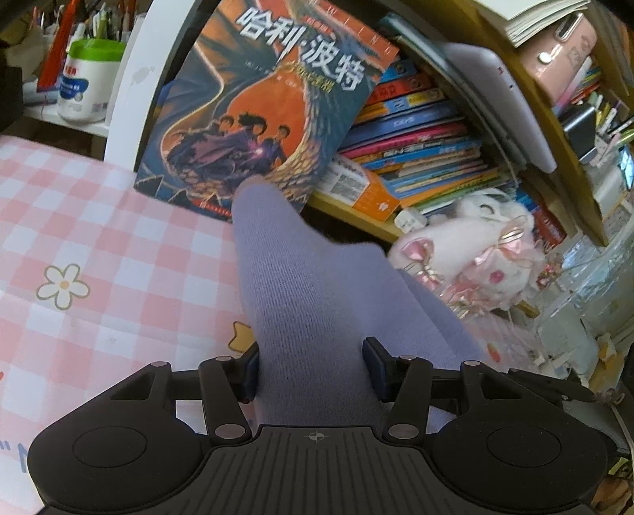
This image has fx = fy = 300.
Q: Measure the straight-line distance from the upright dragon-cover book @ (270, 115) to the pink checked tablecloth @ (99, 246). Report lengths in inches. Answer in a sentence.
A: The pink checked tablecloth @ (99, 246) lies at a distance from the upright dragon-cover book @ (270, 115) of about 6.6 in.
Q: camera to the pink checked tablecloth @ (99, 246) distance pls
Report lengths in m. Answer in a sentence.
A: The range from the camera to the pink checked tablecloth @ (99, 246) is 0.174 m.
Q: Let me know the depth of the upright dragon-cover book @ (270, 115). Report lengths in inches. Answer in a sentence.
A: The range from the camera to the upright dragon-cover book @ (270, 115) is 8.4 in.
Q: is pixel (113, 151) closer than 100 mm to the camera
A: Nope.
